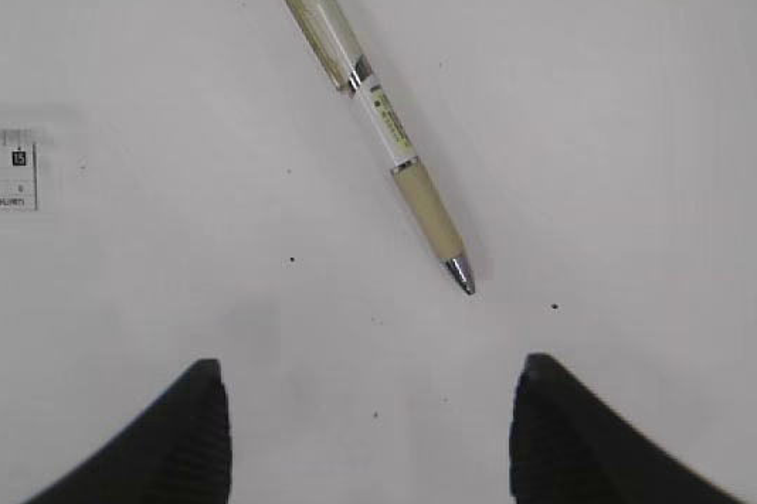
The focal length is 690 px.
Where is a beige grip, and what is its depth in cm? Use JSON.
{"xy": [414, 180], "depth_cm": 25.1}
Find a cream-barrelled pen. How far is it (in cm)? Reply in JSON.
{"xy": [312, 3], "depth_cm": 24.4}
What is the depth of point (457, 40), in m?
0.26
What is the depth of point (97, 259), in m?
0.26
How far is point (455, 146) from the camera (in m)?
0.26
